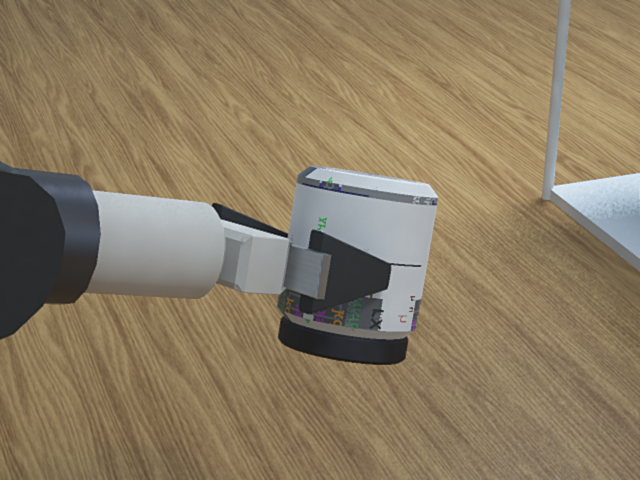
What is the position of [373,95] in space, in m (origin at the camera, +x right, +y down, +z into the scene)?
(0.071, -0.192, 1.800)

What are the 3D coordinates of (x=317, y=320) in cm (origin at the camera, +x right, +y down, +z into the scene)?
(-0.1, 4.5, 75.0)

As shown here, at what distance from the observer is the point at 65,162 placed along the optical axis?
5.206 ft

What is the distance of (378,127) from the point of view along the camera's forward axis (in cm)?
169.6

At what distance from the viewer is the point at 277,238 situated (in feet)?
2.301

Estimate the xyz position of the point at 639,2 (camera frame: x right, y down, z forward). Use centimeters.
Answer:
(51.9, -38.6, 220.6)

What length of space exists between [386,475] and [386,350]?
30.4 centimetres

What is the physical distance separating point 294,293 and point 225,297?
0.538m

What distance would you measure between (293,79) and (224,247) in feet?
3.860

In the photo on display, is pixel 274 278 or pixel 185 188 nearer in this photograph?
pixel 274 278

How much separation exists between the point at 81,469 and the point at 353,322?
15.02 inches

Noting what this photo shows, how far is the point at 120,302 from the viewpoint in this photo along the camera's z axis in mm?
1283

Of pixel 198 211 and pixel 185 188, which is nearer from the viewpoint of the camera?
pixel 198 211

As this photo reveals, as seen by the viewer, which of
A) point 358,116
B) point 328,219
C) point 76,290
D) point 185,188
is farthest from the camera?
point 358,116

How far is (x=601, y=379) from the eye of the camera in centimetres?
116.7

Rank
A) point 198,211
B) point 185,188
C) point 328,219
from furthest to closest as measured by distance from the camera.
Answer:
point 185,188
point 328,219
point 198,211

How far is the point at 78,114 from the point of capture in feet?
5.669

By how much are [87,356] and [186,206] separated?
0.526 metres

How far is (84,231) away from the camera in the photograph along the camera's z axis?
64.3cm

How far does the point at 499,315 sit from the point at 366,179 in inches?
21.67

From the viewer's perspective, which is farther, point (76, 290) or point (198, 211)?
point (198, 211)

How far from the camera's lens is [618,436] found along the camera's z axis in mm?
1089

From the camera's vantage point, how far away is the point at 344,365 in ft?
3.884
